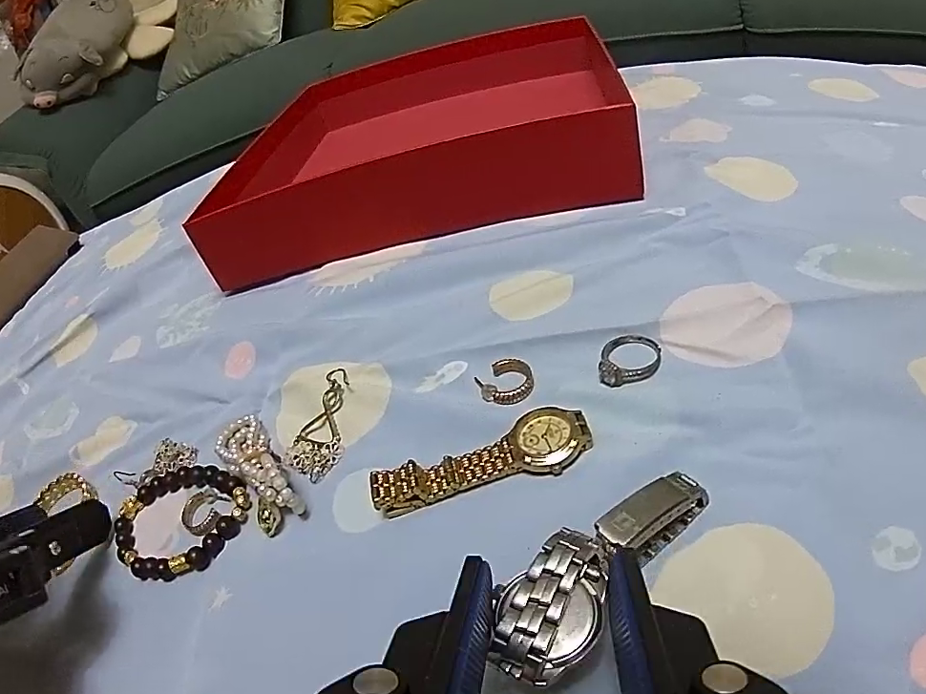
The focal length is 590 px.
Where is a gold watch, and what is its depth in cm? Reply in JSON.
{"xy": [484, 462], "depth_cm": 18.0}
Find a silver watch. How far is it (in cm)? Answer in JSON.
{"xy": [551, 615], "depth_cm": 12.2}
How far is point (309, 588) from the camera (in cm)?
16.4
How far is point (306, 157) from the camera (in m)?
0.408
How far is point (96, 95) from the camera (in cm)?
98.0
